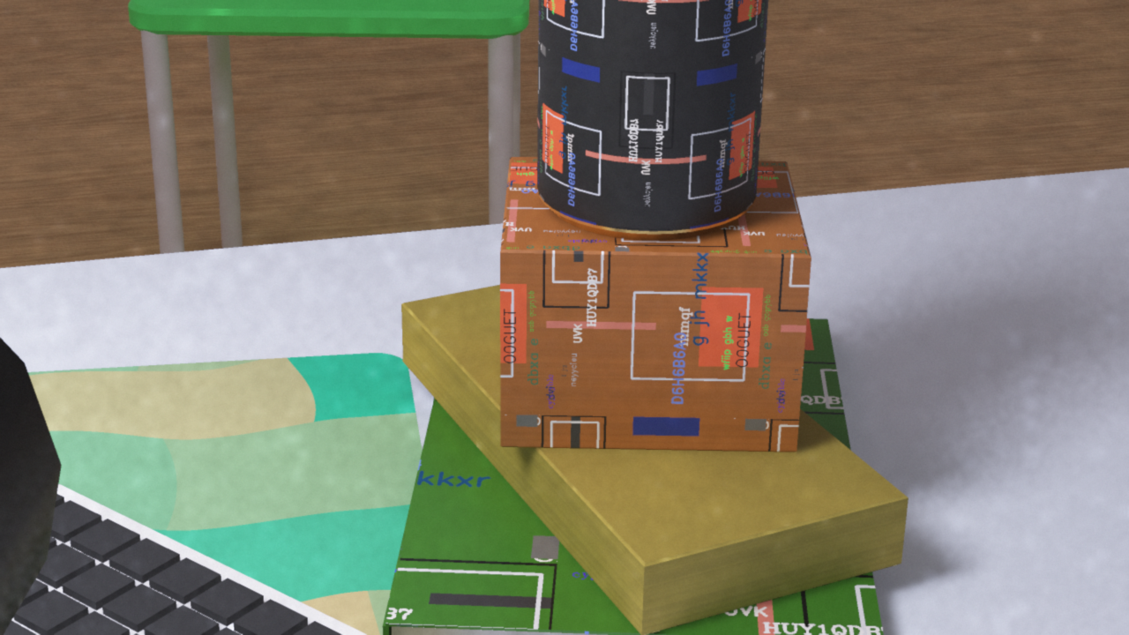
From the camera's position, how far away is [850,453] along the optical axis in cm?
64.3

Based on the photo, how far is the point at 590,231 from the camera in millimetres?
625

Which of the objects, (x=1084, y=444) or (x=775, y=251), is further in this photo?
(x=1084, y=444)

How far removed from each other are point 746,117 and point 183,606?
235 mm

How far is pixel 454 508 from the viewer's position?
660mm

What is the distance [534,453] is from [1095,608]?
7.55 inches

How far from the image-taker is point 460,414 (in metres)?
0.706

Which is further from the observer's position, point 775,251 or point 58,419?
point 58,419

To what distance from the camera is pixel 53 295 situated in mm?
832

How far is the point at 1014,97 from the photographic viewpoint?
3228 millimetres

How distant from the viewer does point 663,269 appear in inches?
24.17

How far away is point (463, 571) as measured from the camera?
24.59 inches

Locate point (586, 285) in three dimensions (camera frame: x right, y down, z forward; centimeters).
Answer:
(0.7, -1.0, 61.7)

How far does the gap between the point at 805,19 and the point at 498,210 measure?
62.63 inches

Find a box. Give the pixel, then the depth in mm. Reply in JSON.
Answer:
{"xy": [653, 328], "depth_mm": 623}

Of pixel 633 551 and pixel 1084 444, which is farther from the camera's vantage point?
pixel 1084 444

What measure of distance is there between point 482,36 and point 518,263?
4.908 feet

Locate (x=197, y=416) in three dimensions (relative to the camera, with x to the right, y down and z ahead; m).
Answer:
(-0.141, 0.038, 0.736)
